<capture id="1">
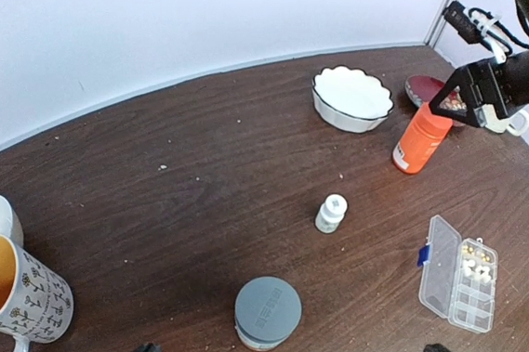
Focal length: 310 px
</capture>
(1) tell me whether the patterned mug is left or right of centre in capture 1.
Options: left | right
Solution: left
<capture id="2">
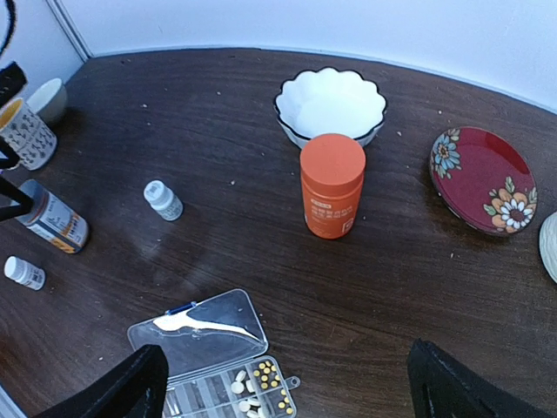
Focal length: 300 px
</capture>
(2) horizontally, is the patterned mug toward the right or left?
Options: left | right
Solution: left
